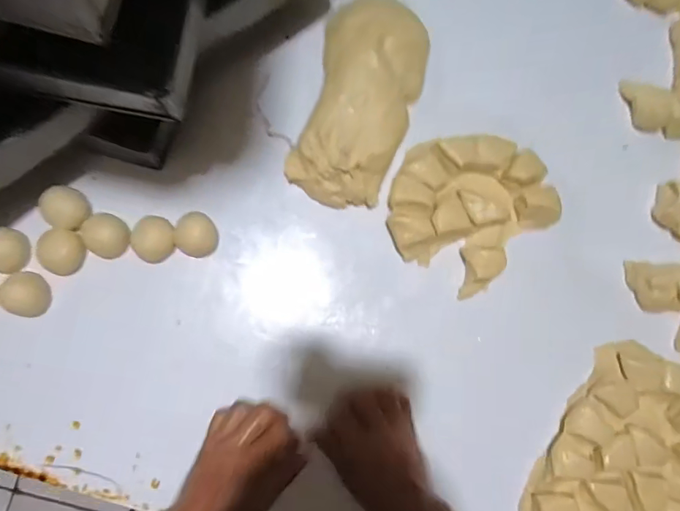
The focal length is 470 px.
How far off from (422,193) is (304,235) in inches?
5.47

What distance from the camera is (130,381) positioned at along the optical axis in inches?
19.18

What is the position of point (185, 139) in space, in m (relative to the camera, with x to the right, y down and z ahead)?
(-0.174, -0.130, 0.521)

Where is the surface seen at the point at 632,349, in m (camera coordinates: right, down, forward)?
(0.327, 0.106, 0.528)

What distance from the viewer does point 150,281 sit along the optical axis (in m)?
0.500

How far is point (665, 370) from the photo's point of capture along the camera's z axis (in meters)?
0.514

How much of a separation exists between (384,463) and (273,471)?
109 millimetres

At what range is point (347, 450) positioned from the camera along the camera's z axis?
0.457 metres

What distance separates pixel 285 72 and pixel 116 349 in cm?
36.4

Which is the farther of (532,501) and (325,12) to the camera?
(325,12)

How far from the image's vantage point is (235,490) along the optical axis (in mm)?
427

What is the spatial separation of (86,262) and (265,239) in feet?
0.627

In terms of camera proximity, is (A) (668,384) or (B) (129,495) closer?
(B) (129,495)

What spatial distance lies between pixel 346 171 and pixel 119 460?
383 millimetres

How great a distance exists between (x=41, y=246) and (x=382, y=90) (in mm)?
399

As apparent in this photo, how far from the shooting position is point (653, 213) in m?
0.567

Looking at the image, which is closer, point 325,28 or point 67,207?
point 67,207

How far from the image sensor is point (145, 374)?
49.0cm

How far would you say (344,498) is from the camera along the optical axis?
0.496 meters

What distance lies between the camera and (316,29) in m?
0.561

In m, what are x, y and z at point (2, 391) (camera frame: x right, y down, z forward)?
(-0.347, 0.140, 0.465)
